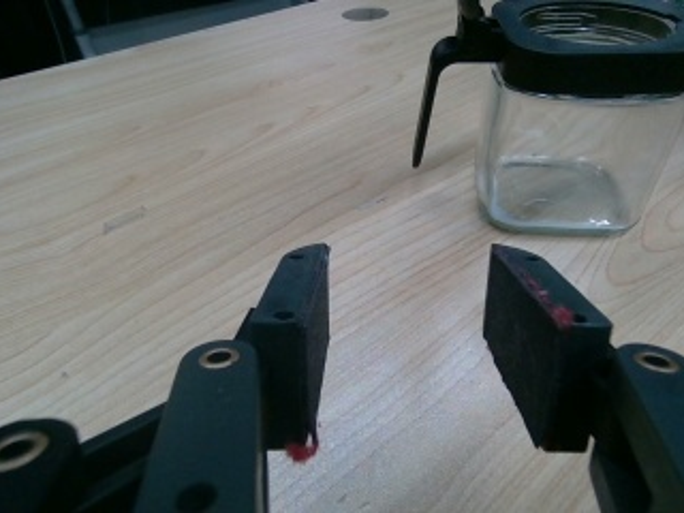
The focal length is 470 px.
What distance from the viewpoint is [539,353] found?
78 millimetres

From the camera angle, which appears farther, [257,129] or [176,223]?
[257,129]

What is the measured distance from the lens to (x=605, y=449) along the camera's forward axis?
69mm

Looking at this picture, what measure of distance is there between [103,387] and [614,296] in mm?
194

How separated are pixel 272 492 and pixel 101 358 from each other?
8.7 centimetres

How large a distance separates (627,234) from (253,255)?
171 millimetres

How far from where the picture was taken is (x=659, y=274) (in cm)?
18.4

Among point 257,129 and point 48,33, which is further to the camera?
point 48,33

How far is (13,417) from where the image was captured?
161mm

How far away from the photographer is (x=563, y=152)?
7.04 inches

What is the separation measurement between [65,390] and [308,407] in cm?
13.1

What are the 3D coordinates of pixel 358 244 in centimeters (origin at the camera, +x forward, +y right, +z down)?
(21.3, 0.8, -0.5)

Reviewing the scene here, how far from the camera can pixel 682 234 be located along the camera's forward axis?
201mm

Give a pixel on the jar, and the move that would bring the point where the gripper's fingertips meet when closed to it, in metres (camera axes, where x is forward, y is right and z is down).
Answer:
(584,137), offset (0.060, 0.078, -0.053)

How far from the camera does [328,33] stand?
0.447 metres

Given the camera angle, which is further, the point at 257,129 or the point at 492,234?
the point at 257,129

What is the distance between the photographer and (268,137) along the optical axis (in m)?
0.296

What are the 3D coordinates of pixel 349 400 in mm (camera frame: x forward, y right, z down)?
(155, 3, 48)
